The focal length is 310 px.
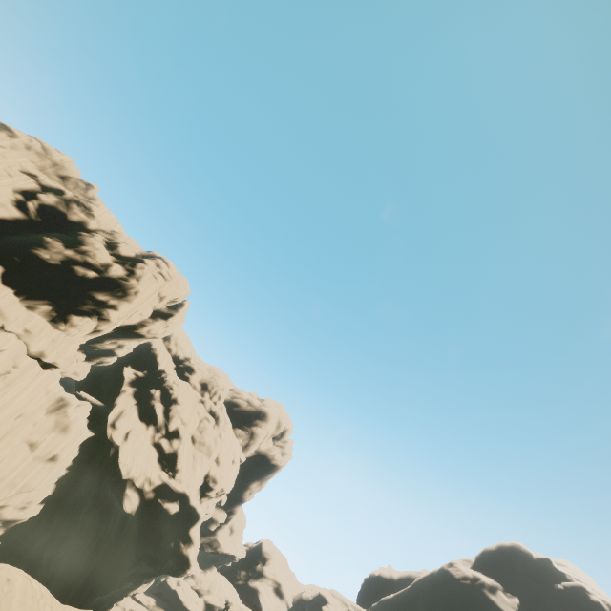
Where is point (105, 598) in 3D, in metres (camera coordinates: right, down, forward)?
(-29.19, 42.71, 44.59)

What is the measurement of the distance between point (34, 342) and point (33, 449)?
10.9m

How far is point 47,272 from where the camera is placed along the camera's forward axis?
3294 cm

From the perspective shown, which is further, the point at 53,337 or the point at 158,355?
the point at 158,355

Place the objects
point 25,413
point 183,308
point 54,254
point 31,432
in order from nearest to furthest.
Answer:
point 25,413, point 31,432, point 54,254, point 183,308

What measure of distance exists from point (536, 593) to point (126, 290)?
89200mm

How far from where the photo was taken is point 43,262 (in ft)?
106

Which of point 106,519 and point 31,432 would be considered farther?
point 106,519

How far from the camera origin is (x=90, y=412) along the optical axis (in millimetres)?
42844

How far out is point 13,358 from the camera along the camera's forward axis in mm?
27047

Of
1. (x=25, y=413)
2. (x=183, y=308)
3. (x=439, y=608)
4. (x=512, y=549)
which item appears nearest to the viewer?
(x=25, y=413)

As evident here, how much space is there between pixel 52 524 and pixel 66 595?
7245 millimetres

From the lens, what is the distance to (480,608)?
52875mm

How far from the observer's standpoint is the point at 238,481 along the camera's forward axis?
7906cm

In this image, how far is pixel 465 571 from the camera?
59.8 metres

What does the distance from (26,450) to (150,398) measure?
19996mm

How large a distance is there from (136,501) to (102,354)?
74.0ft

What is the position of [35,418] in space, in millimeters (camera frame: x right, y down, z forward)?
(-26098, 10947, 29562)

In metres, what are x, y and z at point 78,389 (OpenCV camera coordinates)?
(-39.15, 14.59, 52.75)

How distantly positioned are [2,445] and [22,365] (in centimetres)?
679

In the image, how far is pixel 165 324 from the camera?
4666cm

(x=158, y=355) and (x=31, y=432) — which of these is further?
(x=158, y=355)

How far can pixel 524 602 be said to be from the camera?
183 ft
